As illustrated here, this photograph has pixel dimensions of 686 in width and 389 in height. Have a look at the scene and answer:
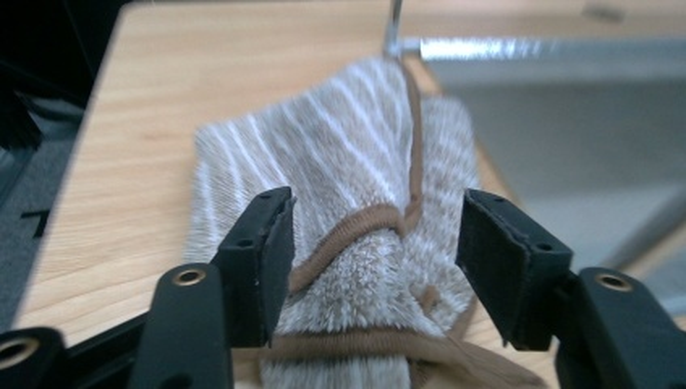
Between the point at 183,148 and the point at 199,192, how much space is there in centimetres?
7.3

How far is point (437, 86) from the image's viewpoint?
0.934ft

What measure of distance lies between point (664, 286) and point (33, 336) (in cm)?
23.3

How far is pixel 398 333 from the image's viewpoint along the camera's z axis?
0.104 metres

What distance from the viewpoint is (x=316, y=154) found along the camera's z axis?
0.148 m

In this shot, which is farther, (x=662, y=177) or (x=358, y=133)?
(x=662, y=177)

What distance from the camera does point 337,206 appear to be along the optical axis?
5.09 inches

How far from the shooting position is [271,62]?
0.295 m

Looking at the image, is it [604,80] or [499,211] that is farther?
[604,80]

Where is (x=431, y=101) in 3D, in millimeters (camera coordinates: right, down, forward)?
(58, -62, 233)

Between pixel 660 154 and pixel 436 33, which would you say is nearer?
pixel 660 154

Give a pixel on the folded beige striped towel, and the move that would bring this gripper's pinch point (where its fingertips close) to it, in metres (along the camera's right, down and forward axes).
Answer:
(340, 211), offset (-0.011, -0.002, 0.014)

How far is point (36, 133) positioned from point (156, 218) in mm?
1296

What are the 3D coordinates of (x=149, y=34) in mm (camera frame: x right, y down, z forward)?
(-177, -146, 317)

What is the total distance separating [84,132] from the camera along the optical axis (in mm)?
219

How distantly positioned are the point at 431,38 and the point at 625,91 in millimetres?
177

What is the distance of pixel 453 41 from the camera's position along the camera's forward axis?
0.348m

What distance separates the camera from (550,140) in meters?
0.244
